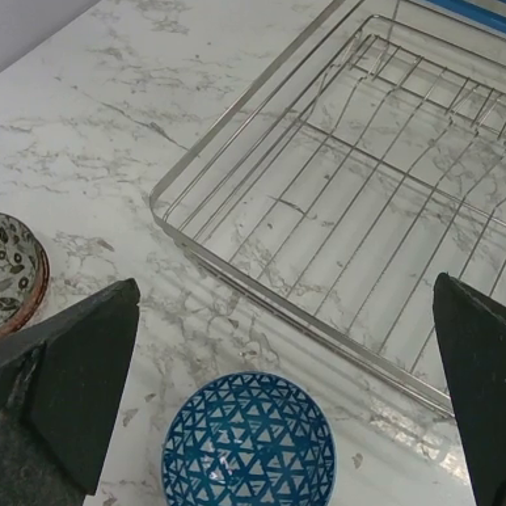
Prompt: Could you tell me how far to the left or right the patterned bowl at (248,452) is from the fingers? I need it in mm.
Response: 30 mm to the left.

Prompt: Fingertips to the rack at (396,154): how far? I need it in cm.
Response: 43.8 cm.

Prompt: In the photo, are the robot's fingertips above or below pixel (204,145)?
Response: Below.

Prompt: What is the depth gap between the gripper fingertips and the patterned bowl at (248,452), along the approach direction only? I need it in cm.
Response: 3.5 cm.

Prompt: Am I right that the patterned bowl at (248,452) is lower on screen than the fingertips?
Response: Yes.

